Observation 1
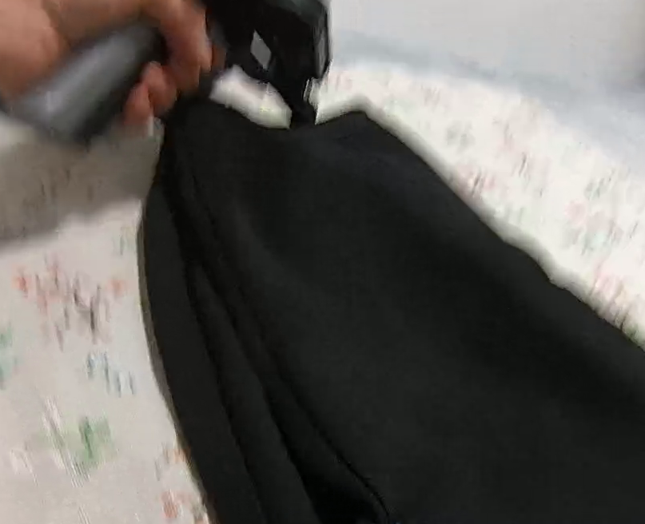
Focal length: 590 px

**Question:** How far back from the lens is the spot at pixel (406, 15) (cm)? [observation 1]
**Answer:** 151.8 centimetres.

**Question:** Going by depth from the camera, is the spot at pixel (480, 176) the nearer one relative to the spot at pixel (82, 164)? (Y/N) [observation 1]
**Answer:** N.

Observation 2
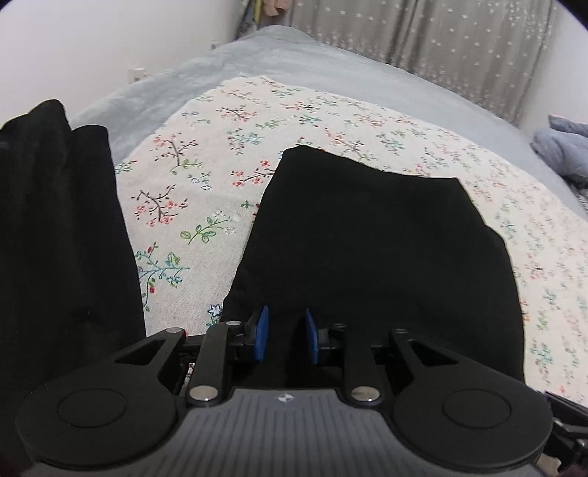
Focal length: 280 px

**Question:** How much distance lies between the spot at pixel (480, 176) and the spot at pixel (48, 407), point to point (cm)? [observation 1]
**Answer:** 40.4 centimetres.

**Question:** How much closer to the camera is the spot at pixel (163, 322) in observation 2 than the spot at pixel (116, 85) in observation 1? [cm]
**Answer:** 8.2 centimetres.

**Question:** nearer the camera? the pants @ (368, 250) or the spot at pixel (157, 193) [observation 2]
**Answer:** The pants @ (368, 250).

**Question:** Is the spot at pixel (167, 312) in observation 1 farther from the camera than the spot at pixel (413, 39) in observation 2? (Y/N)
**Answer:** N.

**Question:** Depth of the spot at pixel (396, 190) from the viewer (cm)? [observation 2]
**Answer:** 23.1 centimetres.

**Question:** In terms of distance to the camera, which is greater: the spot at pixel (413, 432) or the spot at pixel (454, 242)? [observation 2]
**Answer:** The spot at pixel (454, 242).

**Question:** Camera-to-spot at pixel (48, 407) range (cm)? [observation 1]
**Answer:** 19.6 centimetres.

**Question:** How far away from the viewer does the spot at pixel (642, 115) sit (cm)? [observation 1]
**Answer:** 103.9 centimetres.

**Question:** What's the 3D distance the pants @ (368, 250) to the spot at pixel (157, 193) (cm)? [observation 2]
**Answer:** 19.8 centimetres.

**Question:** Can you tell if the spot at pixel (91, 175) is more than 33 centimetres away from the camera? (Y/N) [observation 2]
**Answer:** N.

